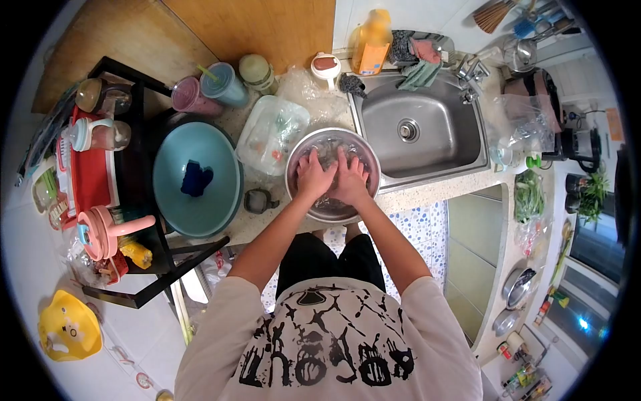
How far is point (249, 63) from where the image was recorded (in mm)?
402

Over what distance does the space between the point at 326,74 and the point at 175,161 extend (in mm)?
544

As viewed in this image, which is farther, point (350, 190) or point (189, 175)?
point (189, 175)

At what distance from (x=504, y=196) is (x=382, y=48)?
838 millimetres

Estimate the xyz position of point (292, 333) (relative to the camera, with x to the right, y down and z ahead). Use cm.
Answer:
(-3.4, 21.4, 26.9)

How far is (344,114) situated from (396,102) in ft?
1.118

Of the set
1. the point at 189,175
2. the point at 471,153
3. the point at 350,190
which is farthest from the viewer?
the point at 471,153

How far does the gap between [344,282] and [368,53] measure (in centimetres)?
63.9

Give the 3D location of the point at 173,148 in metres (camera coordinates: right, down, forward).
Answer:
(-0.465, -0.155, 0.549)

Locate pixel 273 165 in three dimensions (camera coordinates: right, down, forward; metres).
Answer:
(-0.123, -0.091, 0.605)

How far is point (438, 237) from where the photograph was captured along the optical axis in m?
1.441

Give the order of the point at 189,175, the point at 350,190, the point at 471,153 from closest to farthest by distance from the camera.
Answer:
the point at 350,190 < the point at 189,175 < the point at 471,153

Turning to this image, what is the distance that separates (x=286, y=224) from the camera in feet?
1.421

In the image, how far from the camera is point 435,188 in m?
0.625

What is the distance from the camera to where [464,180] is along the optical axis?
24.40 inches

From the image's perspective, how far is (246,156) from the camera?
0.520m

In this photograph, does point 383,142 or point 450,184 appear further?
point 383,142

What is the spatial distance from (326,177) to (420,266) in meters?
0.304

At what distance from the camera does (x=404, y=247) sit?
1.299ft

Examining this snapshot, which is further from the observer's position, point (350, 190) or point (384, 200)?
point (384, 200)

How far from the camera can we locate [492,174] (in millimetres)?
604

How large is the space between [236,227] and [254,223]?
7.1 centimetres

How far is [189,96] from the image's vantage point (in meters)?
0.414
